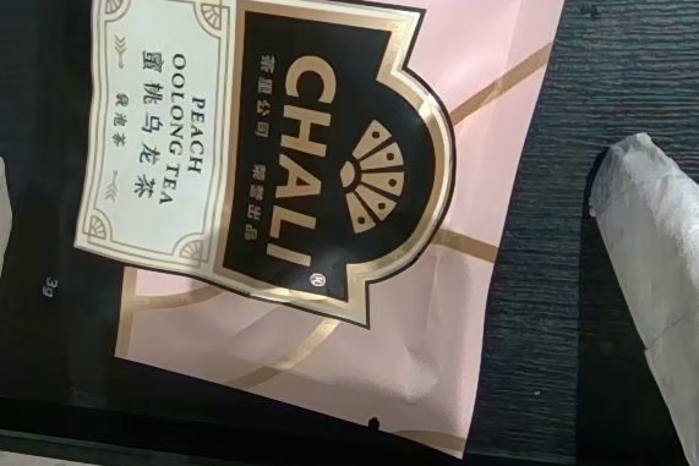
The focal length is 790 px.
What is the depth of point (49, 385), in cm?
16.5
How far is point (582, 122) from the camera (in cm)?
12.7
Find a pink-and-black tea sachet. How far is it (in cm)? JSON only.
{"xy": [309, 157], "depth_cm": 12.9}
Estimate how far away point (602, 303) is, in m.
0.131
